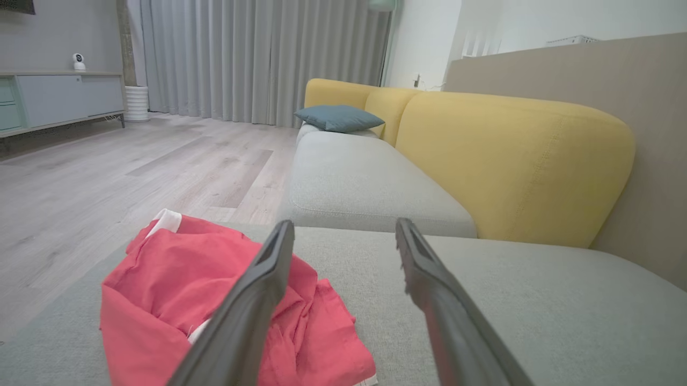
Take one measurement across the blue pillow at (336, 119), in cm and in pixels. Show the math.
Actual span ≈ 55.8 cm
Edge pixels: (301, 119), (380, 119)
Apparent span = 380 − 301 = 79 px
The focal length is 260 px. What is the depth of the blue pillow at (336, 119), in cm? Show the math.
Depth = focal length × actual span / apparent span = 260 × 55.8 / 79 = 183.6 cm
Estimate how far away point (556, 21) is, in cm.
122.6
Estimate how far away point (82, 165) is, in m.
1.53
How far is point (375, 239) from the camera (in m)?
0.50
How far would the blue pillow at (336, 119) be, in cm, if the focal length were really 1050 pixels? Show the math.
Depth = focal length × actual span / apparent span = 1050 × 55.8 / 79 = 741.6 cm
